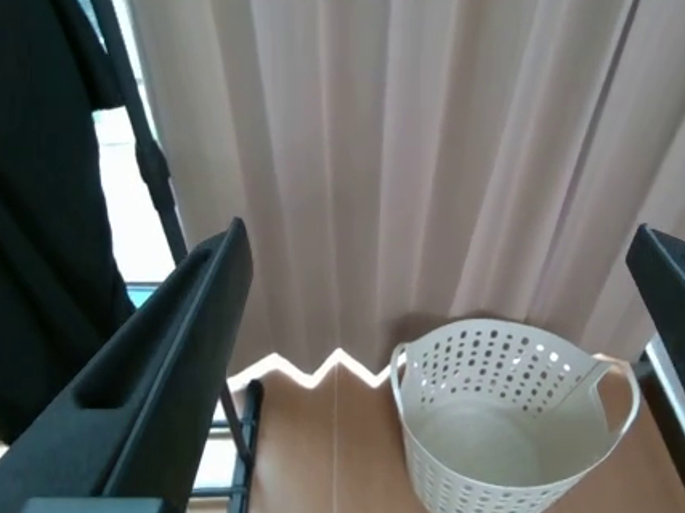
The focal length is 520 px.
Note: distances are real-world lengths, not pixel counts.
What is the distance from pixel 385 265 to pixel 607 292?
564mm

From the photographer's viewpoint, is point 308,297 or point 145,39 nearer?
point 145,39

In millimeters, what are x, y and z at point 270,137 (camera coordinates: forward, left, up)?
(889, 119, 200)

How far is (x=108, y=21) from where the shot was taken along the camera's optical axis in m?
0.53

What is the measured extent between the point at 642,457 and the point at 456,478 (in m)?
0.62

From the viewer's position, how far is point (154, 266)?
1.52 metres

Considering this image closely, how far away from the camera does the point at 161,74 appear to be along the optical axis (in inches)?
33.29

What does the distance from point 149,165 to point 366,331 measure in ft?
2.41

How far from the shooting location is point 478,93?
0.83 metres

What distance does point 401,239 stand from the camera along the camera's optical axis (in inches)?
42.00

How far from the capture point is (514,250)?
1.05 m

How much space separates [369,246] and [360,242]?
0.88 inches

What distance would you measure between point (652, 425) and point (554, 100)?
0.94 m

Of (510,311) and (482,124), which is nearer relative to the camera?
(482,124)

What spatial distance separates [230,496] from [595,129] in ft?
3.41

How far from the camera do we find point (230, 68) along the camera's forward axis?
0.84m

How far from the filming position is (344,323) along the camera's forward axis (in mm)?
1299

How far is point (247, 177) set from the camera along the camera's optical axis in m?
0.99

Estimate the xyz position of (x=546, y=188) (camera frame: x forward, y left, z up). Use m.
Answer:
(0.927, -0.378, 0.128)

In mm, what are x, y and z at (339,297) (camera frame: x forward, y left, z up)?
(1253, 6, -98)

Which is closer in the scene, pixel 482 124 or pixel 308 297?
pixel 482 124
